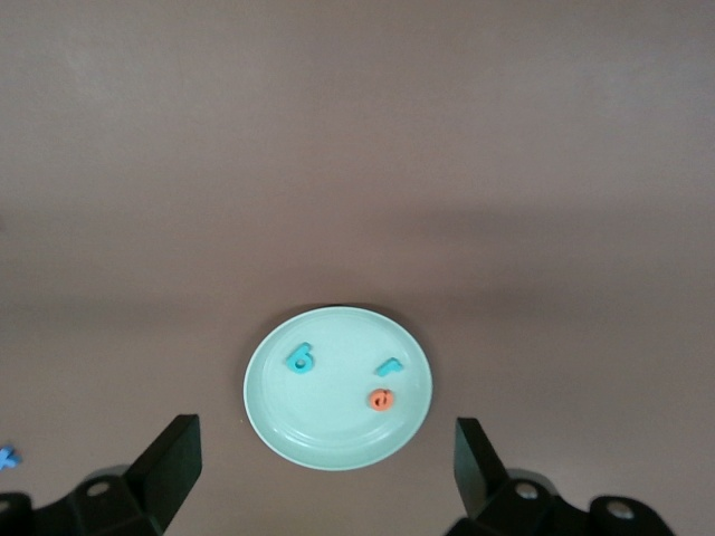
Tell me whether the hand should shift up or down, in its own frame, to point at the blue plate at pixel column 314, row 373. Move down.
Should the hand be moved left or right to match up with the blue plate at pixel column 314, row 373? Left!
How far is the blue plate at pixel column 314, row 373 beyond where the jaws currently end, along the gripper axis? Looks like 29.8 cm.
